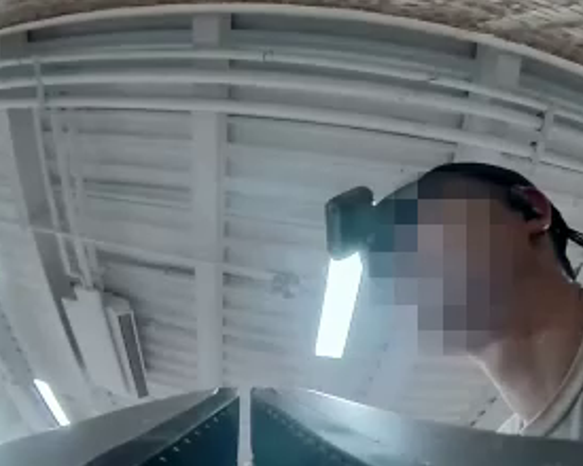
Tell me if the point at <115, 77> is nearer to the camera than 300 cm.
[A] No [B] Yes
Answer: [B]
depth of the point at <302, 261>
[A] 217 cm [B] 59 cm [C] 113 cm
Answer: [A]
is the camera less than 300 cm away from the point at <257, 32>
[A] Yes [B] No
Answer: [A]
